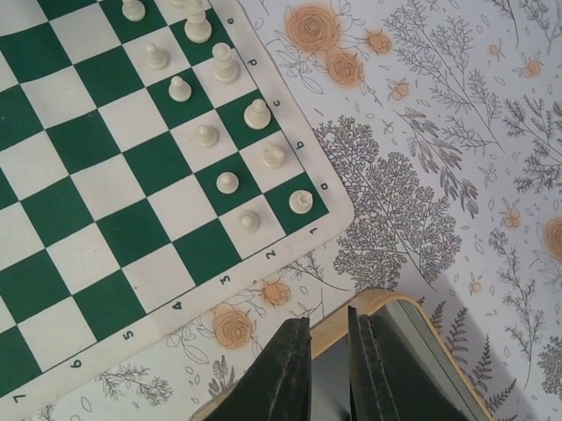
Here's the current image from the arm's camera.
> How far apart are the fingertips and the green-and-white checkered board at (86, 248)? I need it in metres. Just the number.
0.26
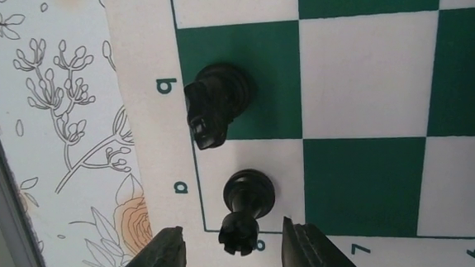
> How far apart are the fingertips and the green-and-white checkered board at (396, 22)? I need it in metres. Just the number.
0.07
